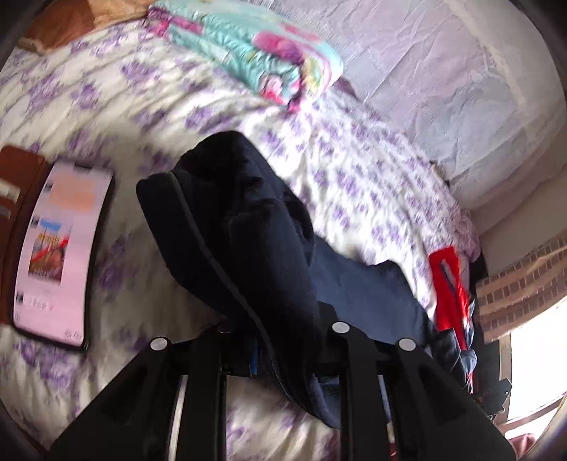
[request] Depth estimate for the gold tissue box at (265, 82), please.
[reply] not in this picture
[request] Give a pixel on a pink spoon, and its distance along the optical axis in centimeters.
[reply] no pink spoon visible
[request] What's the distance to the surface at (286, 46) from the camera position?
[reply] 27.3 cm
[request] The folded quilt at (248, 46) is how far from the camera?
[reply] 28.1 cm
